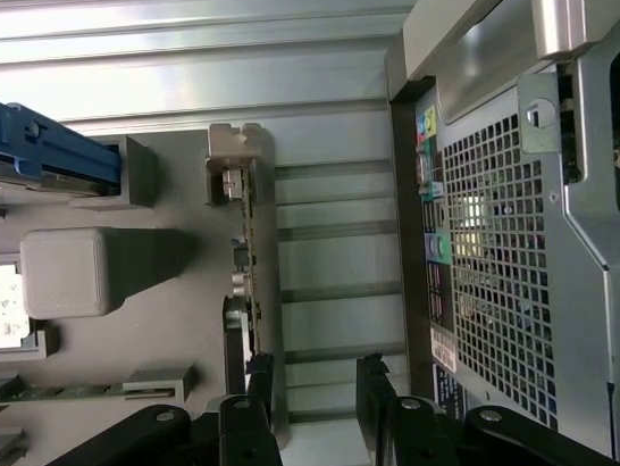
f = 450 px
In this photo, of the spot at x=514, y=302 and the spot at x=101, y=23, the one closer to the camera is the spot at x=514, y=302.
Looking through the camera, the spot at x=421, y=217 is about 10.8 inches away.
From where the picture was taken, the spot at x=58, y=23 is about 11.0 inches away.
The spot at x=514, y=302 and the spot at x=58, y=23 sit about 12.2 inches from each other.
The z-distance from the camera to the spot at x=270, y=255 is 11.1 inches.
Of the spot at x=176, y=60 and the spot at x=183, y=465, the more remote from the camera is the spot at x=176, y=60.
